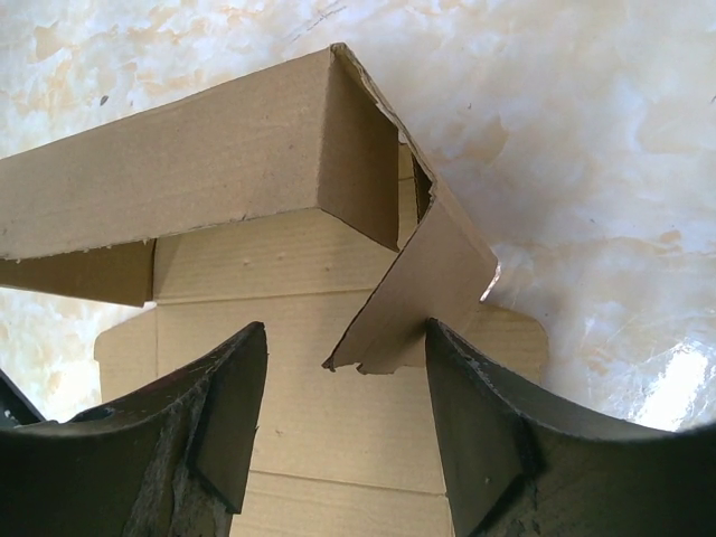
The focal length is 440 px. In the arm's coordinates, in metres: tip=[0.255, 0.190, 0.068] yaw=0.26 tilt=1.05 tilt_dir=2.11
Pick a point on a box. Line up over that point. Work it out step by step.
Box: pixel (266, 198)
Where the gripper would land: (400, 329)
Gap right in the picture ≈ 0.000 m
Gap up in the picture ≈ 0.035 m
Picture right, in the arm's axes = (cos(yaw), sin(yaw)) = (cos(0.26), sin(0.26)) = (0.966, 0.257)
Picture up, in the arm's axes = (-sin(yaw), cos(yaw)) = (-0.257, 0.966)
Move = gap right · picture right + gap up · picture up = 0.000 · (0.966, 0.257) + 0.035 · (-0.257, 0.966) = (-0.009, 0.034) m
Goal = tip + move = (0.255, 0.190) + (-0.009, 0.034) = (0.246, 0.224) m
Length of the move = √((-0.009)² + 0.034²) = 0.035 m
Already lined up (within 0.02 m)? 0.035 ≥ 0.02, so no
